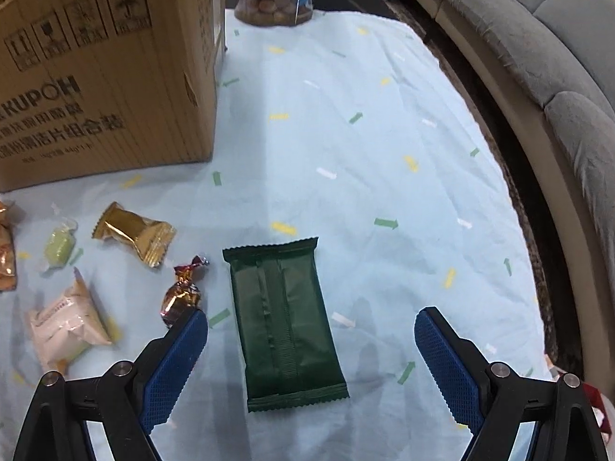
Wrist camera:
How much jaw opening does the green packet at (284, 320) require? Give it in inches. No need to be exact. Spell it out. Two inches.
Find the distance between the desk at (377, 130) and the green packet at (284, 320). Give it in inches. No need to be exact. Spell it out. Six inches.
In this picture, how far from the camera is the desk at (377, 130)? Give it in inches. No need to be exact. Spell it out. Eight inches.
